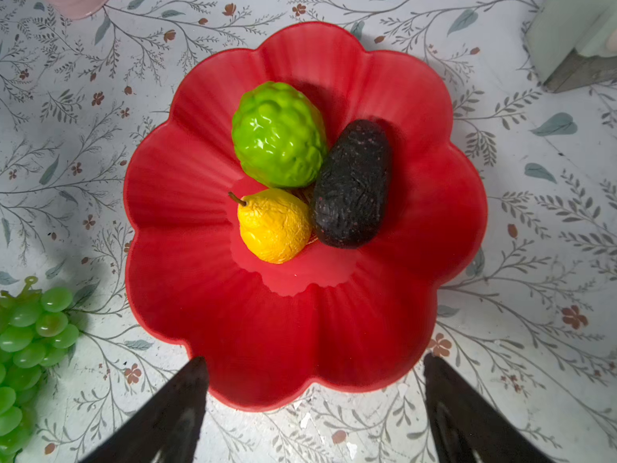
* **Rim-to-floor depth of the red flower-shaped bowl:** 4.8 cm
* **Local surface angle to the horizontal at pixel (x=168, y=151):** 47°
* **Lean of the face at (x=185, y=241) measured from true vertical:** 44°
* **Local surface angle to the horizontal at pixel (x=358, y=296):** 34°
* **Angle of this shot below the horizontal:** 74°
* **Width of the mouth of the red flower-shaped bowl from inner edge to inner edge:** 23.7 cm
